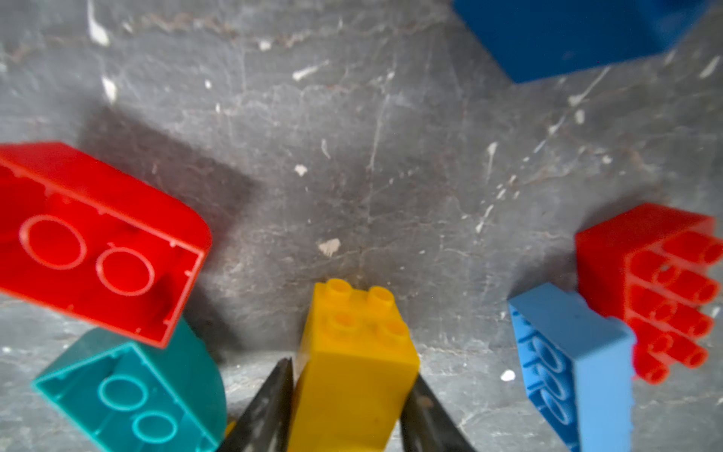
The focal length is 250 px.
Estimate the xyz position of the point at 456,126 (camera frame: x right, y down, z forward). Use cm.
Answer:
(3.6, -3.1, 8.3)

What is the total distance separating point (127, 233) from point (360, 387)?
0.071 m

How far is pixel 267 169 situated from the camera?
81mm

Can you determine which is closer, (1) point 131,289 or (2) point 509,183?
(1) point 131,289

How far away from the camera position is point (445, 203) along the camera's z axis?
0.301 feet

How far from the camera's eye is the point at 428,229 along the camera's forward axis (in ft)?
0.310

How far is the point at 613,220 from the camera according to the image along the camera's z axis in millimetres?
101

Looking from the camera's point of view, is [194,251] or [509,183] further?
[509,183]

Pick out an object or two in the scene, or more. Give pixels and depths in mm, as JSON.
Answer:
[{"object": "yellow brick", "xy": [352, 329], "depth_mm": 71}]

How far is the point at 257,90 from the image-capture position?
2.89 inches

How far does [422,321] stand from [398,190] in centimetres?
5.5

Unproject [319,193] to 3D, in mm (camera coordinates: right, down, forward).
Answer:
(-10, -11, 85)

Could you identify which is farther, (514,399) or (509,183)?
(514,399)

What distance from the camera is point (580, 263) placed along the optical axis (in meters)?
0.106

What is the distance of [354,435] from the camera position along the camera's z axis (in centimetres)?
7.6

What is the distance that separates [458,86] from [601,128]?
0.187 ft

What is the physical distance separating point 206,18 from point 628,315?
0.549 ft

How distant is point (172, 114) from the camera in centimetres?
7.3
